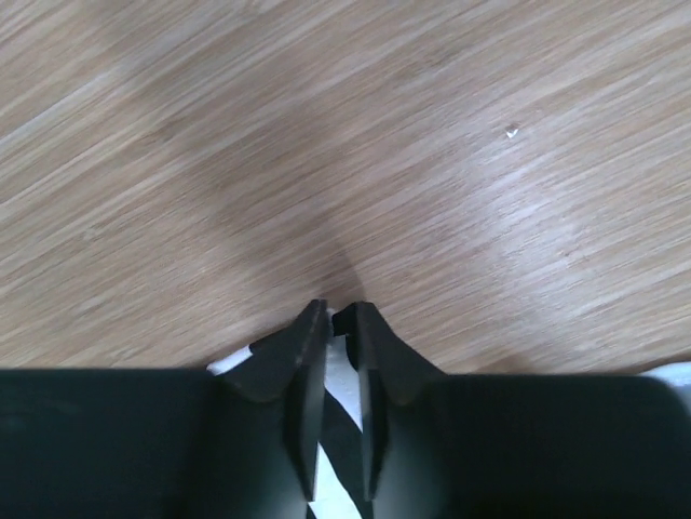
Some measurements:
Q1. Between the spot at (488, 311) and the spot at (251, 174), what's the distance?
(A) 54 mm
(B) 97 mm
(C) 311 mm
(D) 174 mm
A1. B

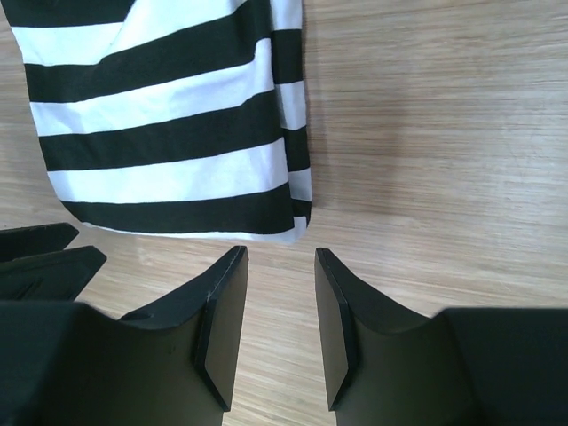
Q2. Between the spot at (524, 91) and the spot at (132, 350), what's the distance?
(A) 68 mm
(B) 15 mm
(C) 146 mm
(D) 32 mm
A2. C

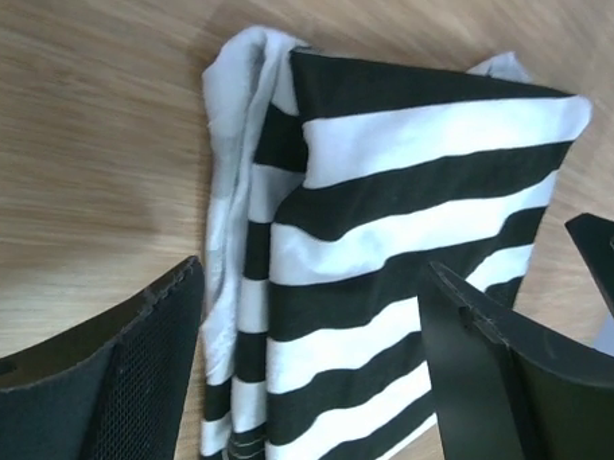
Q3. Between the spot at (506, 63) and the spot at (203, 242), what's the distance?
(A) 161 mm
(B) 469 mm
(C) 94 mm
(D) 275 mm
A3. A

